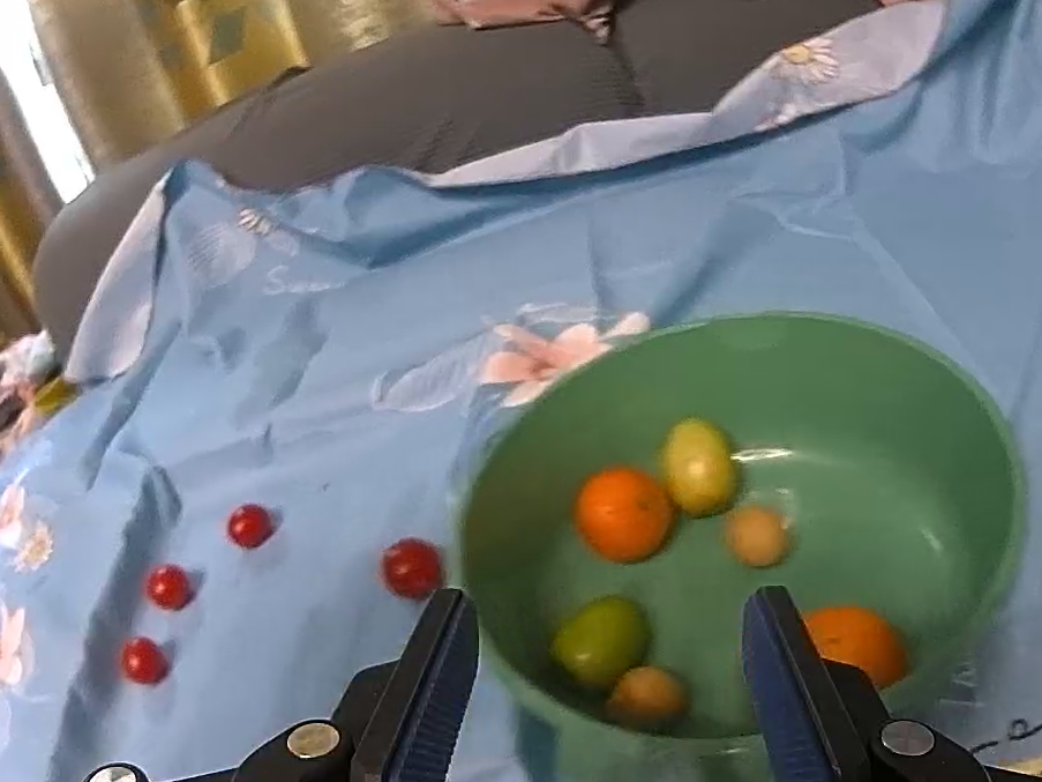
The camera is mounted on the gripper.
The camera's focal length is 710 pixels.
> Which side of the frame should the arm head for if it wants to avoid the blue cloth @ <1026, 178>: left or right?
left
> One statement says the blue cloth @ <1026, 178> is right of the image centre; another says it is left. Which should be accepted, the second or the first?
the first
